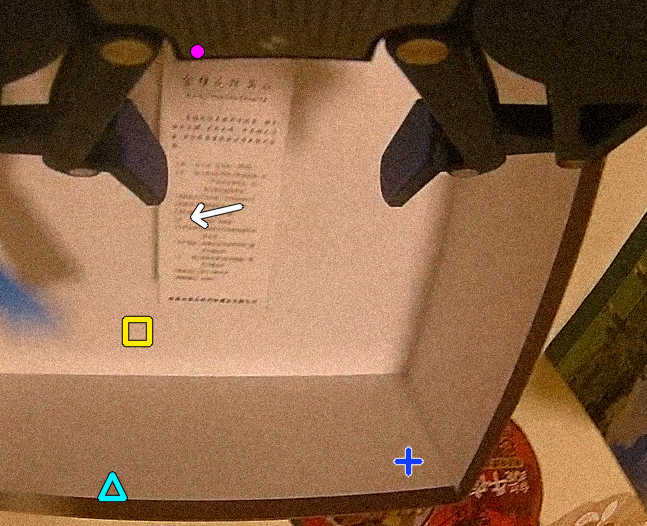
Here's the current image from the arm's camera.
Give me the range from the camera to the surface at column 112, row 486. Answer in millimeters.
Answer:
230 millimeters
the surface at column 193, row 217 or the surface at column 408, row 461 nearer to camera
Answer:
the surface at column 193, row 217
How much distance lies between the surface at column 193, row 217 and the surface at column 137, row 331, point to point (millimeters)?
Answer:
106 millimeters
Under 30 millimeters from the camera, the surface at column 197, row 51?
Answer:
no
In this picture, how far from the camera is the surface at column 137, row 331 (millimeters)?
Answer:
301 millimeters
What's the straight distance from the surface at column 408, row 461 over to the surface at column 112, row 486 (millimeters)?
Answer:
170 millimeters
